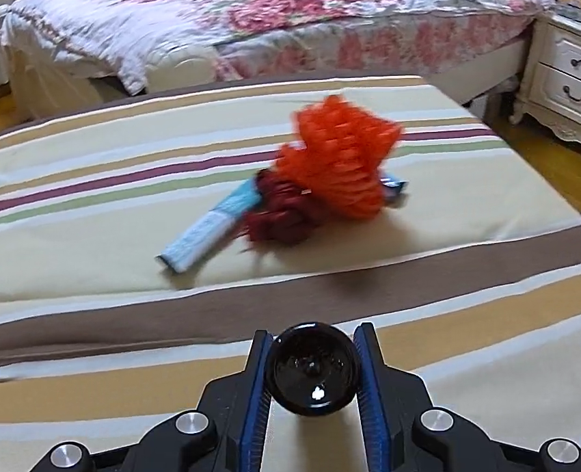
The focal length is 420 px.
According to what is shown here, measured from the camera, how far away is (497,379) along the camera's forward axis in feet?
0.519

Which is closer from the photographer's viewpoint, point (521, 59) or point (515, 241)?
point (515, 241)

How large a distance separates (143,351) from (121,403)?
2.7 cm

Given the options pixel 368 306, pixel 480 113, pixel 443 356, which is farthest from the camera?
pixel 480 113

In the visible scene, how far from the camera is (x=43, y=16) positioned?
86.5 cm

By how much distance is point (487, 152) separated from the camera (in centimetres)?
29.2

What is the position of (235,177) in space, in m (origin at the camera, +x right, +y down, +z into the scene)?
(-0.036, -0.038, 0.270)

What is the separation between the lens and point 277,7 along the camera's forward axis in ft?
2.101

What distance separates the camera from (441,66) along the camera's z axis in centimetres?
101.4

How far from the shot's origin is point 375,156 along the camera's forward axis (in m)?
0.201

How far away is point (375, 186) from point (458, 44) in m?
1.033

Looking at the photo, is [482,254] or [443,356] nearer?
[443,356]

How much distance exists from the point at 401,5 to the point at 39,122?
77.8cm

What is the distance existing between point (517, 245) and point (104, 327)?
8.87 inches

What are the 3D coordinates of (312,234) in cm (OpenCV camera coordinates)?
(1.2, -0.1, 22.7)

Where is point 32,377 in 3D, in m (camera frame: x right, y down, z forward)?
(-0.121, 0.065, 0.160)

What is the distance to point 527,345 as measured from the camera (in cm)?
16.9

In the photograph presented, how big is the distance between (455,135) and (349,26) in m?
0.501

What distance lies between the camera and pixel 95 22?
2.066 feet

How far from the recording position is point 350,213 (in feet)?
0.742

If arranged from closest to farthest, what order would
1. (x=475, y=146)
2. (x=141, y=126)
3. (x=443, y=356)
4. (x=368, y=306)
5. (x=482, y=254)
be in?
1. (x=443, y=356)
2. (x=368, y=306)
3. (x=482, y=254)
4. (x=475, y=146)
5. (x=141, y=126)

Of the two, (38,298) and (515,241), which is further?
(515,241)

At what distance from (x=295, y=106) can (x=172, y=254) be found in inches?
7.79
